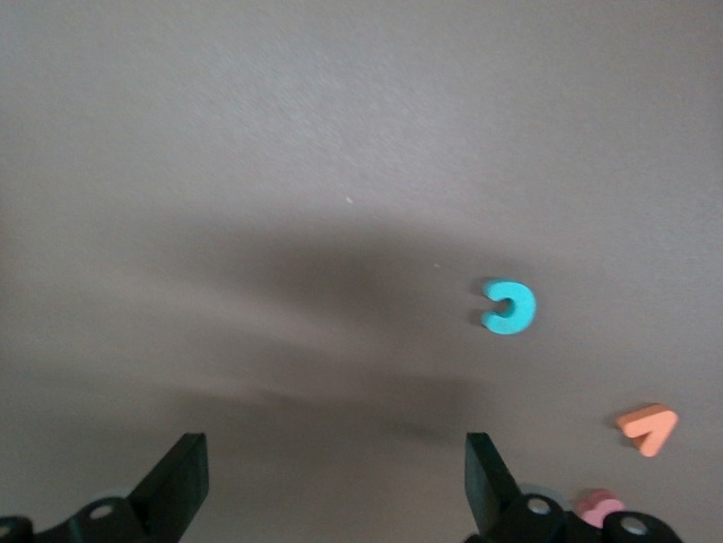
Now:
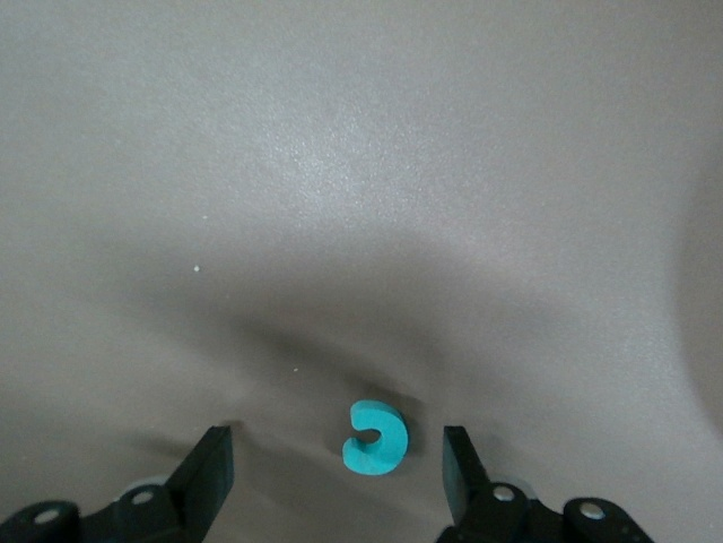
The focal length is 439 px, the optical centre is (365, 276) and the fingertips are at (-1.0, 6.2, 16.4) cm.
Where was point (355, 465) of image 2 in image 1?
[493, 327]
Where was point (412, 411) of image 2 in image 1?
[536, 284]
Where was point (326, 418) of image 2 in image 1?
[465, 298]
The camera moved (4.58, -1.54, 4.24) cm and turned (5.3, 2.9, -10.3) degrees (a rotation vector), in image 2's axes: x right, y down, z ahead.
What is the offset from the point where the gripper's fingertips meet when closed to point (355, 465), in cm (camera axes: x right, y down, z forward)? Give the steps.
In image 1: (493, 327)
Lens distortion: small
With the camera's turn undone = (493, 327) rotated by (-5.3, -2.9, 10.3) degrees = (457, 388)
Shift in x = 457 − 355 = 102 px
Pixels from centre = 457 − 365 = 92 px
Depth = (focal length × move right − pixels from centre × move ahead) ÷ shift = (439 × 4.58 − 92 × 4.24) ÷ 102 = (2010.62 − 390.08) ÷ 102 = 1620.54 ÷ 102 = 15.9 cm
Right of the camera = (x − centre x) × depth ÷ focal length = (355 − 365) × 15.9 ÷ 439 = -0.4 cm
Down from the camera = (y − centre y) × depth ÷ focal length = (465 − 276) × 15.9 ÷ 439 = 6.8 cm
Offset = (right, down, depth) − fingertips = (-0.4, 6.8, 15.9) − (-1.0, 6.2, 16.4) = (0.6, 0.6, -0.5) cm
Between the fingers? yes
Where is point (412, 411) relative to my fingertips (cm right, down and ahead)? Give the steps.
In image 1: (536, 284)
Lens distortion: small
With the camera's turn undone = (536, 284) rotated by (-5.3, -2.9, 10.3) degrees = (505, 352)
Shift in x = 505 − 412 = 93 px
Pixels from centre = 505 − 365 = 140 px
Depth = (focal length × move right − pixels from centre × move ahead) ÷ shift = (439 × 4.58 − 140 × 4.24) ÷ 93 = (2010.62 − 593.6) ÷ 93 = 1417.02 ÷ 93 = 15.2 cm
Right of the camera = (x − centre x) × depth ÷ focal length = (412 − 365) × 15.2 ÷ 439 = 1.6 cm
Down from the camera = (y − centre y) × depth ÷ focal length = (411 − 276) × 15.2 ÷ 439 = 4.7 cm
Offset = (right, down, depth) − fingertips = (1.6, 4.7, 15.2) − (-1.0, 6.2, 16.4) = (2.6, -1.5, -1.2) cm
Between the fingers? maybe
